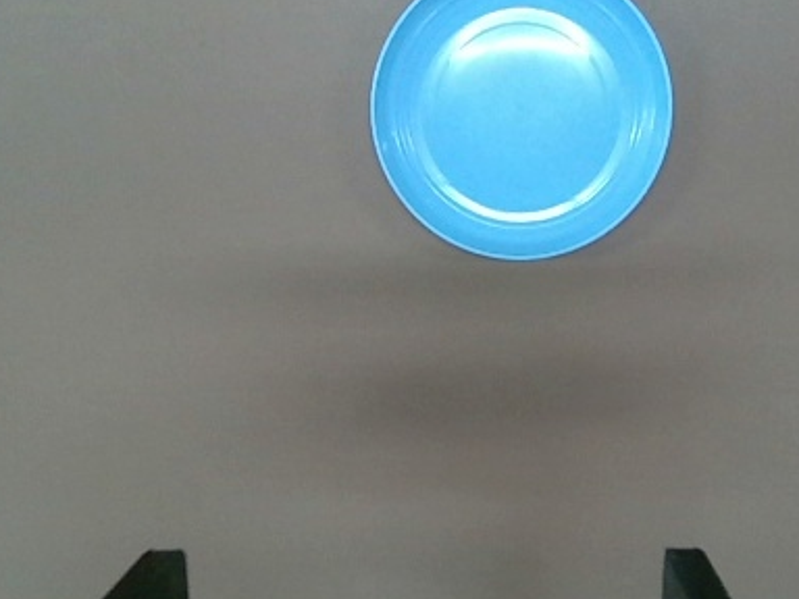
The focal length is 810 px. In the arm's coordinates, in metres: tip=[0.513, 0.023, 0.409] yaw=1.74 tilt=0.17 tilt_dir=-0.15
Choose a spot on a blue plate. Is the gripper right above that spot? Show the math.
Blue plate: at (521, 96)
Spot straight below the gripper: (495, 204)
Gap right in the picture ≈ 0.019 m
Gap up in the picture ≈ 0.073 m
Picture right, in the arm's axes = (cos(yaw), sin(yaw)) = (cos(1.74), sin(1.74)) = (-0.168, 0.986)
Picture up, in the arm's axes = (-sin(yaw), cos(yaw)) = (-0.986, -0.168)
Move = gap right × picture right + gap up × picture up = 0.019 × (-0.168, 0.986) + 0.073 × (-0.986, -0.168) = (-0.075, 0.006) m
New position = tip + move = (0.513, 0.023) + (-0.075, 0.006) = (0.438, 0.029) m
Distance to move = √((-0.075)² + 0.006²) = 0.075 m
Lined up (within 0.02 m)? 0.075 ≥ 0.02, so no
